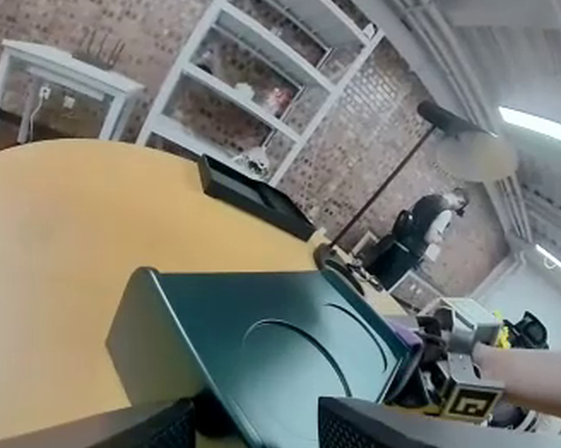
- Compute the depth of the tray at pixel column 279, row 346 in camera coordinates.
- I'd say 13.4 centimeters.
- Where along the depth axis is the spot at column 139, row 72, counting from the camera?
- I'd estimate 191.5 centimeters.
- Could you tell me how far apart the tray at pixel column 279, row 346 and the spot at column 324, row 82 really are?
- Somewhere around 198.3 centimeters.
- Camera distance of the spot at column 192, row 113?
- Estimated at 219.2 centimeters.
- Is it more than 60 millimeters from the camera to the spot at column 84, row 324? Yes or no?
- Yes
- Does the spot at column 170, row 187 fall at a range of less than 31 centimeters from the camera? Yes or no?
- No
